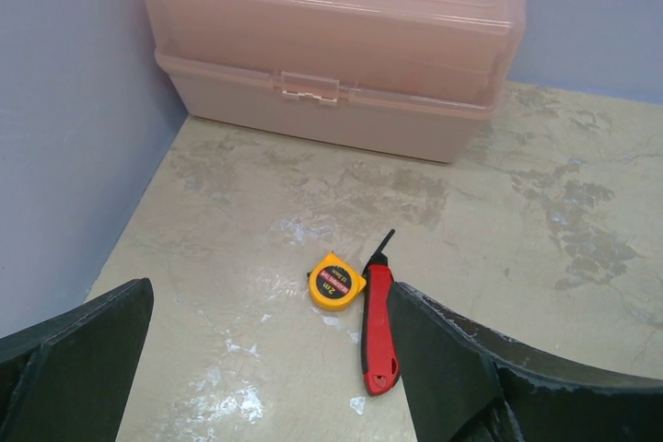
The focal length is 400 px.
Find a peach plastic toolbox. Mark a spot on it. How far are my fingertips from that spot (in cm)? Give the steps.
Where the fingertips would meet: pixel (268, 288), depth ≈ 14.8 cm
Peach plastic toolbox: pixel (366, 74), depth ≈ 44.6 cm
Forward = object depth - fingertip depth = 44.6 - 14.8 = 29.8 cm
Right of the fingertips ≈ 9.4 cm
Down from the fingertips ≈ -19.2 cm
Straight-line distance = √(forward² + right² + down²) = √(29.8² + 9.4² + (-19.2)²) = 36.7 cm
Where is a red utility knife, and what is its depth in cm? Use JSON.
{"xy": [379, 356], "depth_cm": 41.0}
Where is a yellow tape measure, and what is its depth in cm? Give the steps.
Location: (336, 283)
Edges: (316, 304), (348, 266)
Apparent size = √((348 - 316)² + (304 - 266)²) = 50 px
Real size ≈ 5.7 cm
Distance from the camera = focal length · real size / apparent size = 400 · 5.7 / 50 = 45.6 cm
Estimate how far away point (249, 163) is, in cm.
56.5
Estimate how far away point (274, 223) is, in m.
0.516
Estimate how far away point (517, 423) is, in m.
0.066
